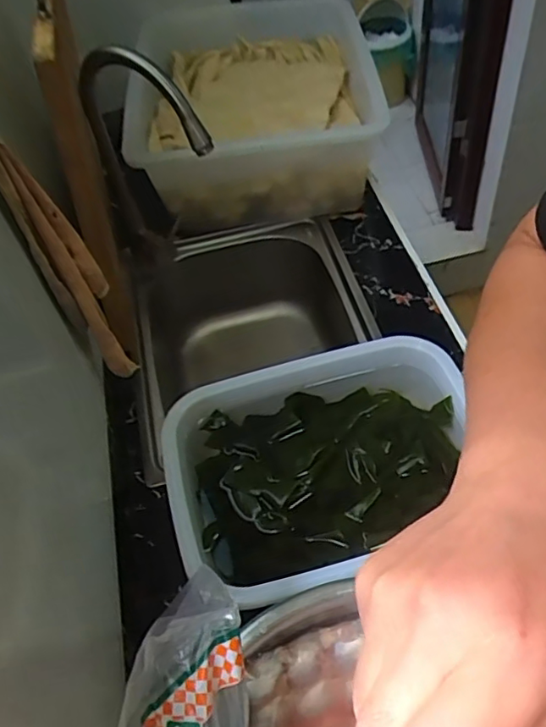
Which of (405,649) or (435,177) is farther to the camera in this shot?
(435,177)

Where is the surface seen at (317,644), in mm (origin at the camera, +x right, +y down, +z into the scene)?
(37, 233, 454)

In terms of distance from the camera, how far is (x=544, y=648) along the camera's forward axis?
5.59 inches

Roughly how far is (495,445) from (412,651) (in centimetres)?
9.9

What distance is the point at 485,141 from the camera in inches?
55.25

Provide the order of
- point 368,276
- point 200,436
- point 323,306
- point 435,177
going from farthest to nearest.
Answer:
point 435,177, point 323,306, point 368,276, point 200,436

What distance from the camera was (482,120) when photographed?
135.3 centimetres

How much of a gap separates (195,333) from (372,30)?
150.0 centimetres

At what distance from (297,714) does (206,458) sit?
0.936 ft

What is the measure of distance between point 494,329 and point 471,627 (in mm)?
200

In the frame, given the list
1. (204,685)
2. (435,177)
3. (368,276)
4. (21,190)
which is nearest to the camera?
(204,685)

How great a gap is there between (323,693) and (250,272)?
743 mm

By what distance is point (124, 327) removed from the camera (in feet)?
2.60

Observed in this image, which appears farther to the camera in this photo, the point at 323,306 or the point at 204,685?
the point at 323,306

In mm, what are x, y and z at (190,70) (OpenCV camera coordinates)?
(-150, -539, 1201)

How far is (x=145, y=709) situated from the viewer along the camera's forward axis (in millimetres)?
349

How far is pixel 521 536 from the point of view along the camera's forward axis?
0.18 meters

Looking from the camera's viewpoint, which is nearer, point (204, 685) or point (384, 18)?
point (204, 685)

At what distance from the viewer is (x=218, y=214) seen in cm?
98.1

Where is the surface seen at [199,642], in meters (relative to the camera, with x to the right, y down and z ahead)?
(-0.049, 0.186, 0.370)

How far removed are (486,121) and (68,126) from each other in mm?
1039

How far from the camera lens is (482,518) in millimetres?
192

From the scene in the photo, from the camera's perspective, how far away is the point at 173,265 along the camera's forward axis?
1.01 meters
